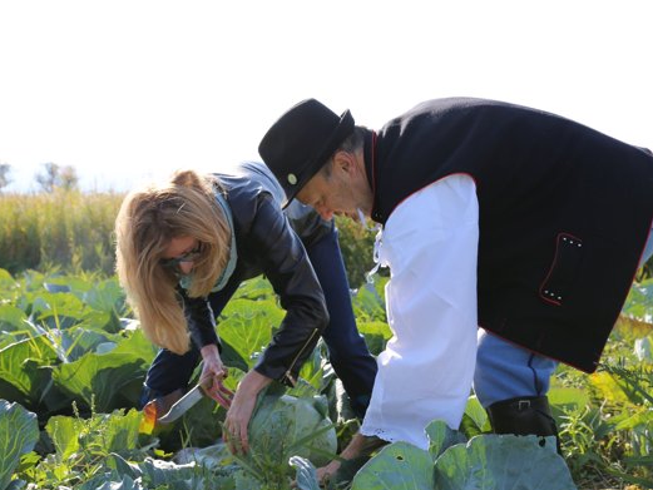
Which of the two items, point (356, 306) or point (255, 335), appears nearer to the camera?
point (255, 335)

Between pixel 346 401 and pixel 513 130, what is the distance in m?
1.18

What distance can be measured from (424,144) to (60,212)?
8252mm

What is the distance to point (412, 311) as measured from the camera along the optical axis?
6.02 ft

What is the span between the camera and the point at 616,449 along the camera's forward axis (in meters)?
2.61

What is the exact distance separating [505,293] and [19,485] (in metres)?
1.29

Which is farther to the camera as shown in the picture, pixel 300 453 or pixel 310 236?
pixel 310 236

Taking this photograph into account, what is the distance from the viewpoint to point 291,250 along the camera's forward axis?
2329mm

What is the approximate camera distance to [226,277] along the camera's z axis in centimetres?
257

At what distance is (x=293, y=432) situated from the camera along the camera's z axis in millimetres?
2246

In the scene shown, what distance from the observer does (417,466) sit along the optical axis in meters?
1.55

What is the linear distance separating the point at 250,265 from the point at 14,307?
174 cm

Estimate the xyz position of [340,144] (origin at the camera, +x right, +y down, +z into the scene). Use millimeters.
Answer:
(34, -247, 2016)

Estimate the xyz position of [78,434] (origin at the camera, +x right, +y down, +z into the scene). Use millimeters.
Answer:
(-640, 488, 2125)

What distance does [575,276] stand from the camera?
2.02 m

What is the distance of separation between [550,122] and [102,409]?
5.95ft

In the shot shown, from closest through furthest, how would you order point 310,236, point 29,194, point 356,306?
point 310,236, point 356,306, point 29,194

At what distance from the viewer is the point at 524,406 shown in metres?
2.08

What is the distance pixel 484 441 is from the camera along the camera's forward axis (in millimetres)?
1549

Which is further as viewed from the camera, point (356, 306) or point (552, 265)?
point (356, 306)

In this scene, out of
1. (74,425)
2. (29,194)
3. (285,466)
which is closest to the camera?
(285,466)

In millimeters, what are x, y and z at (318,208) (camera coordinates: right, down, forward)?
(-19, -95, 2130)

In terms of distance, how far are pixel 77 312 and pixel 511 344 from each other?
2.52 metres
